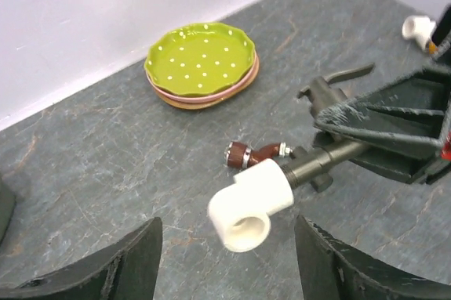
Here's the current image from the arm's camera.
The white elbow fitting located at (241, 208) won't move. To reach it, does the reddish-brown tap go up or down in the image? down
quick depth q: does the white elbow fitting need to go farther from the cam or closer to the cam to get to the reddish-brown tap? farther
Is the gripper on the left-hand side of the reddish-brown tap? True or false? true
